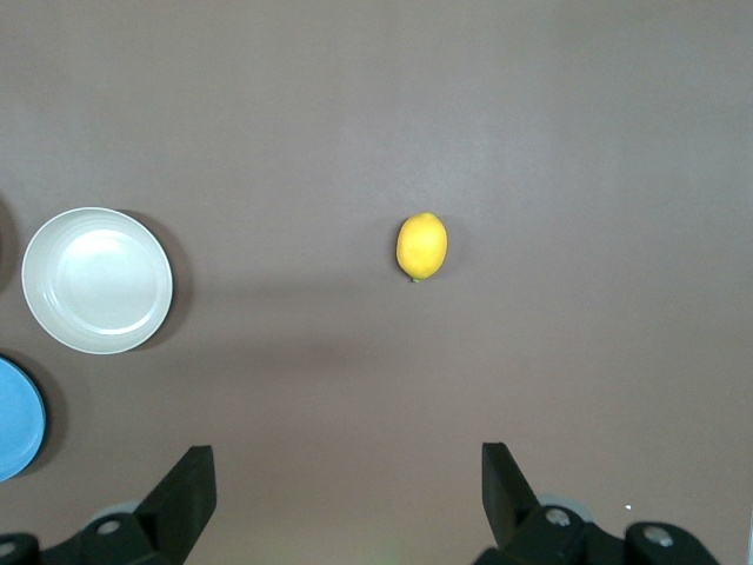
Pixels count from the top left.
### Which would hide a larger part of the camera image when carried close to the lens, the lemon at (421, 238) or the plate at (95, 271)?
The plate.

### Which of the lemon at (421, 238) or the plate at (95, 271) would need the larger backdrop to be photographed in full?
The plate.

### Which side edge of the image is the plate at (95, 271) close to, right or left?
Left.

